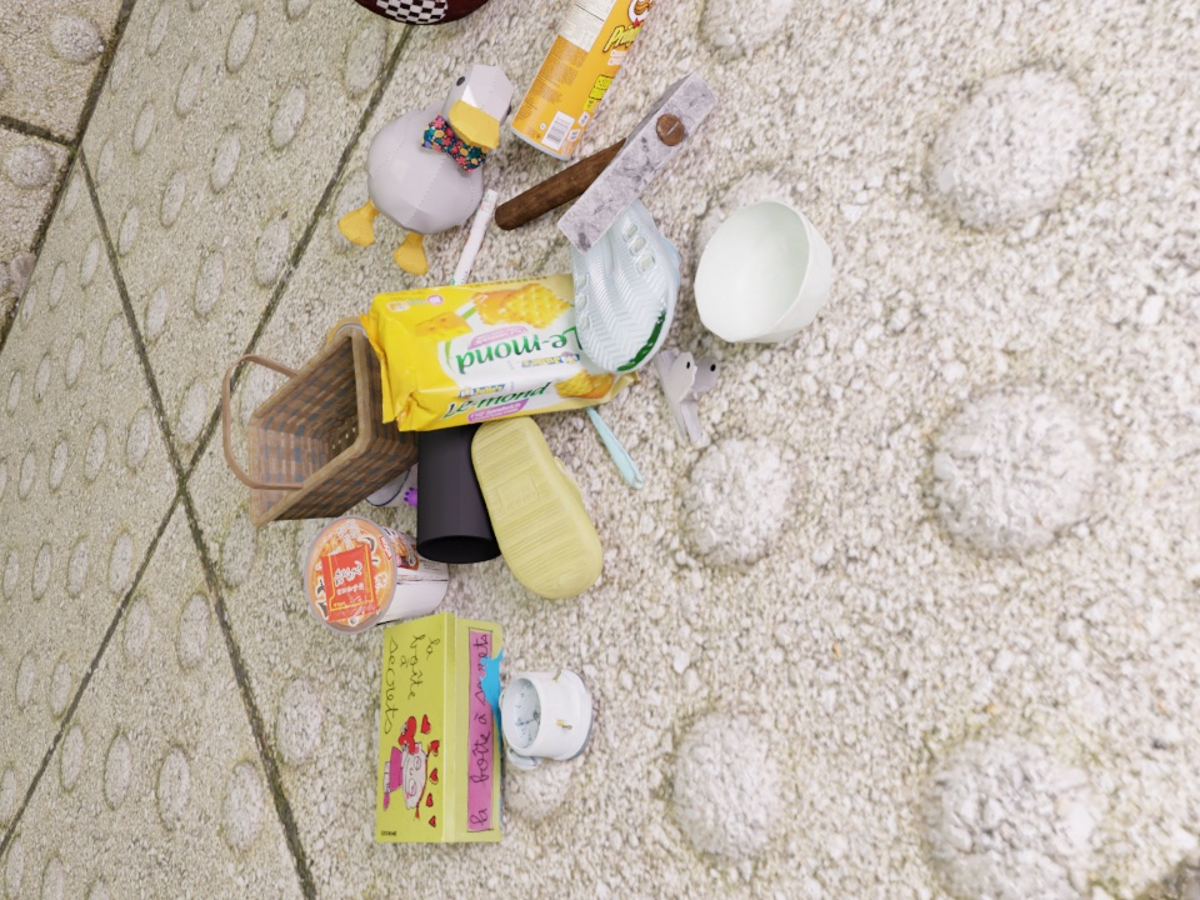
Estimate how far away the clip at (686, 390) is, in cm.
101.2
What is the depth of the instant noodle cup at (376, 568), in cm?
123.5
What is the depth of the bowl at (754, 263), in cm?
92.6
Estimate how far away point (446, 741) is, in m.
1.12
